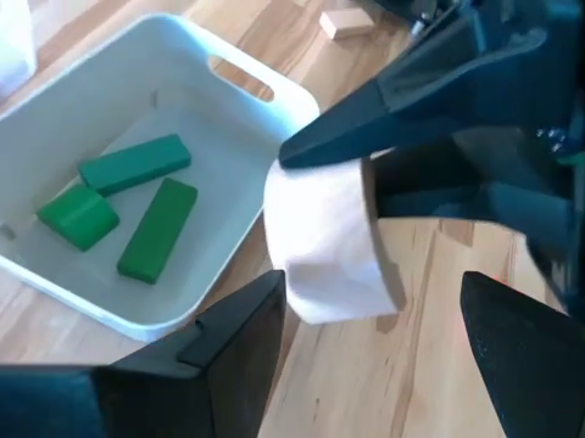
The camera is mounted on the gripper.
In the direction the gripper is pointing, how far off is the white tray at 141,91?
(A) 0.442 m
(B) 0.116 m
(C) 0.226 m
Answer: C
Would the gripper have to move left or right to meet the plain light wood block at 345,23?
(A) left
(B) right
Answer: A
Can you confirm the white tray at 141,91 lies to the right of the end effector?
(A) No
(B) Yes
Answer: A
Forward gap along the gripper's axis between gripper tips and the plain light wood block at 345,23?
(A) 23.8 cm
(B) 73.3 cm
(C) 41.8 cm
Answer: C
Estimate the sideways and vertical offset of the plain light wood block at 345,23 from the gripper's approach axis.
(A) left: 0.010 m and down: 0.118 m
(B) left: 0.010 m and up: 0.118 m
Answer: B
